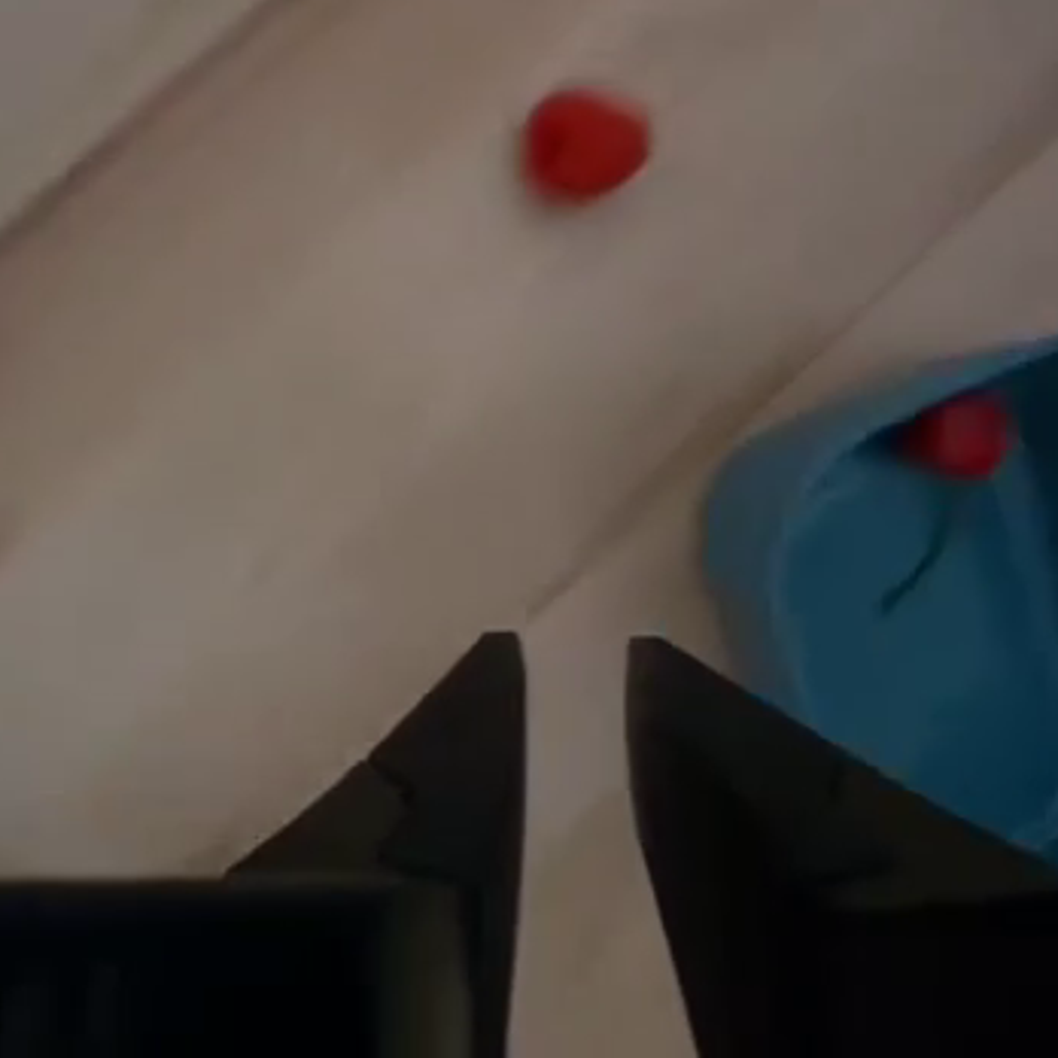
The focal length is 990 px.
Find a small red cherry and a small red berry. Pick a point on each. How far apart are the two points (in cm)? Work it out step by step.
Small red cherry: at (953, 439), depth ~ 21.8 cm
Small red berry: at (588, 141), depth ~ 20.0 cm
Offset in the image plane ~ 10.2 cm
Depth offset = 21.8 - 20.0 = 1.8 cm
Straight-line distance = sqrt(offset in the image plane**2 + depth offset**2) = sqrt(10.2**2 + 1.8**2) = 10.4 cm
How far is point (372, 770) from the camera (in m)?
0.073
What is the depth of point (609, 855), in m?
0.247
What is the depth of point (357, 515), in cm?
22.1
